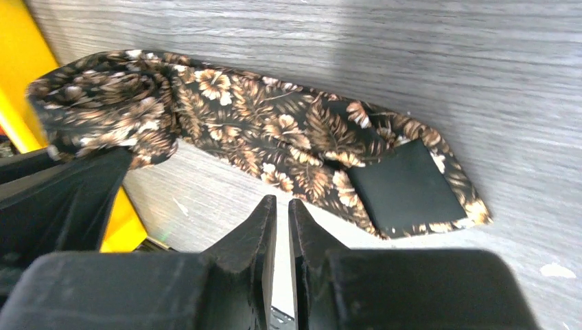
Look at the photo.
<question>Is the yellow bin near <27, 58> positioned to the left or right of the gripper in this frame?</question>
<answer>left</answer>
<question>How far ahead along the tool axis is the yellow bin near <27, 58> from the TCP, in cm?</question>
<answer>roughly 14.1 cm</answer>
